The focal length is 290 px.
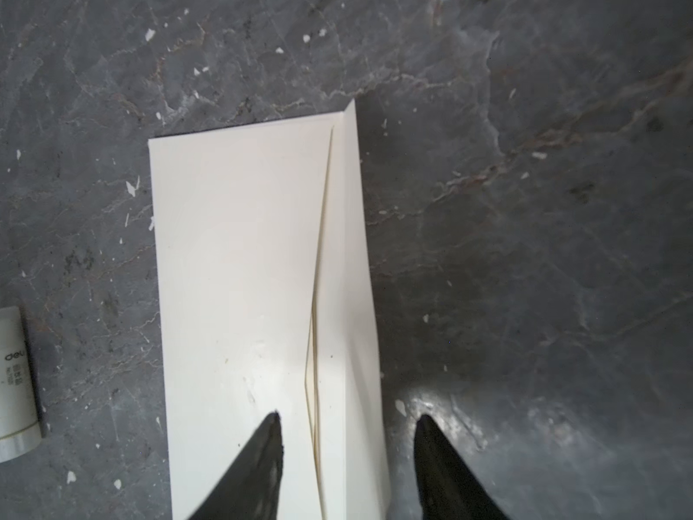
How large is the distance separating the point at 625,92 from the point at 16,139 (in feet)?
1.093

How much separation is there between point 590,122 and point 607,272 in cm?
4.6

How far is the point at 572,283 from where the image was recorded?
3.90 inches

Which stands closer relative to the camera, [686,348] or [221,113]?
[686,348]

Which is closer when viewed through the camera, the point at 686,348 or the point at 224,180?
the point at 686,348

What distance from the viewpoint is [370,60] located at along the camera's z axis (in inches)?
4.57

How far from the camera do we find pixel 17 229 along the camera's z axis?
0.690ft

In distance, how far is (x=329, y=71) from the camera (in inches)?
4.81

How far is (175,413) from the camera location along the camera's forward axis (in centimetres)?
16.8

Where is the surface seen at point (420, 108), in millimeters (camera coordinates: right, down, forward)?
(28, -54, 111)

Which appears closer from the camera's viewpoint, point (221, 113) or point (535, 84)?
point (535, 84)

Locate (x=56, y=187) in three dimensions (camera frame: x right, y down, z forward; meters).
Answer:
(-0.188, -0.044, 0.191)

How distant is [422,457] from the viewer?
3.42 inches

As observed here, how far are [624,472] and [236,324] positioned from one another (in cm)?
16.3

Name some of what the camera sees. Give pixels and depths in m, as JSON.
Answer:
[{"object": "envelope", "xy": [240, 270], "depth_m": 0.146}]

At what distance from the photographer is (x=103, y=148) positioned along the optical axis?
6.80 inches

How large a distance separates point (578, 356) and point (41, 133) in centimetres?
31.3

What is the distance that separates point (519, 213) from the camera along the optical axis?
103mm
